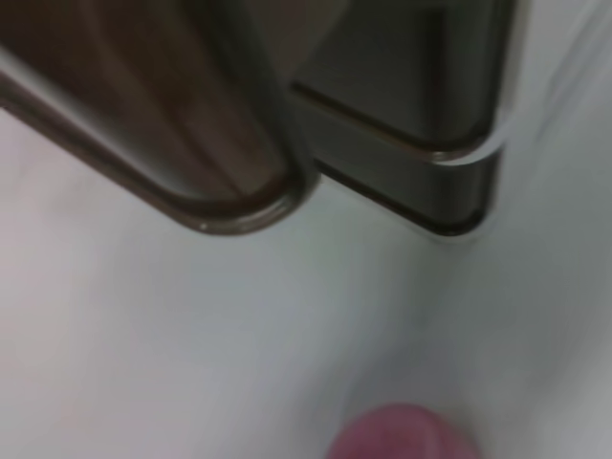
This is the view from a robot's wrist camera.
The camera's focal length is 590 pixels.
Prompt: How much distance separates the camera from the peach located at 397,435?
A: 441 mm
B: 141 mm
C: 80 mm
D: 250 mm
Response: D

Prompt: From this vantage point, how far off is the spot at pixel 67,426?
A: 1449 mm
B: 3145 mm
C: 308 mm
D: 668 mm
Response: C

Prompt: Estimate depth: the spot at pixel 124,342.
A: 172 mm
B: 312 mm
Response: B

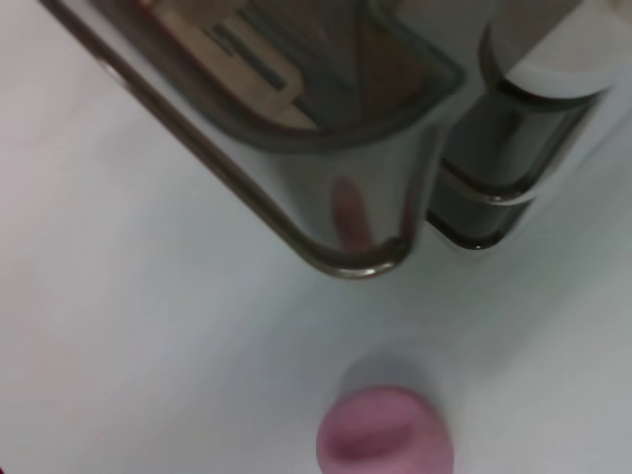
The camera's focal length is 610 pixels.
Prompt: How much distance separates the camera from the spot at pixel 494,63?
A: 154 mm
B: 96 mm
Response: A

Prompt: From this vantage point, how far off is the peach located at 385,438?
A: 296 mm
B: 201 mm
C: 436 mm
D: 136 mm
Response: A

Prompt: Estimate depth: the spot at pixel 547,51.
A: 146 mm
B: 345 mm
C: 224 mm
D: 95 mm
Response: A

